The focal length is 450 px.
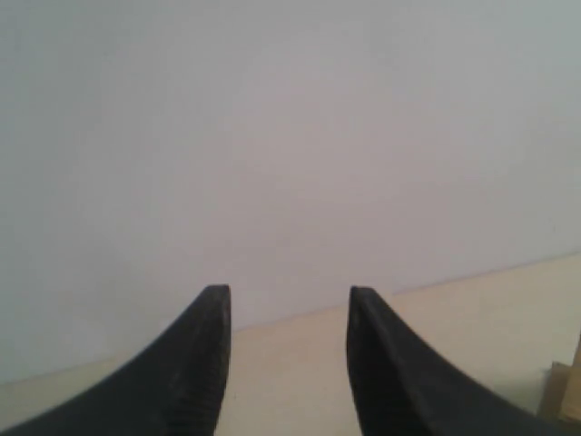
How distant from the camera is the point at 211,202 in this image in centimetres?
66.0

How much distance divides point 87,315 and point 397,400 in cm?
76.2

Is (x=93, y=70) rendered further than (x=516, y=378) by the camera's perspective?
Yes

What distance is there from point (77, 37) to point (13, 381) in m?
0.60

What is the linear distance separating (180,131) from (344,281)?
0.33m

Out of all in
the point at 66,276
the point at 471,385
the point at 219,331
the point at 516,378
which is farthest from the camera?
the point at 66,276

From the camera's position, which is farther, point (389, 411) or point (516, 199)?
point (516, 199)

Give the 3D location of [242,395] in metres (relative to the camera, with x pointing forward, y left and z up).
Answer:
(0.569, 0.058, -0.250)

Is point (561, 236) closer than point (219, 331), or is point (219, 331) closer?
point (219, 331)

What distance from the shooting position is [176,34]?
0.58m

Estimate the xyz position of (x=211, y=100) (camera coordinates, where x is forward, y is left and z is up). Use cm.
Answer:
(60.9, 10.4, 13.3)

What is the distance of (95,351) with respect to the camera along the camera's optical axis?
29.90 inches

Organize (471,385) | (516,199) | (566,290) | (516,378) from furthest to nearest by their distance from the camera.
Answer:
(516,199)
(566,290)
(516,378)
(471,385)

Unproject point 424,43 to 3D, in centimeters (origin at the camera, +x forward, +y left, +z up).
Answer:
(57.4, -17.3, 19.7)

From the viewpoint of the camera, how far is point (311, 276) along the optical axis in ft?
2.28

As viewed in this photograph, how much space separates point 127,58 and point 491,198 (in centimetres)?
53.6

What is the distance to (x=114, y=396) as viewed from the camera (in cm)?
6.7

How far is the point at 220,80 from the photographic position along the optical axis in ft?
1.97

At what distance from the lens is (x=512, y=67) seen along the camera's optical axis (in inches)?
22.92

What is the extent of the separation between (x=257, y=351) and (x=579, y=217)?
49.9 cm

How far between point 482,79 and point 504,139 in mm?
88

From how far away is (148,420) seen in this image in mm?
61

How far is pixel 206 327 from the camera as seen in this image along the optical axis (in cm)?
9.1
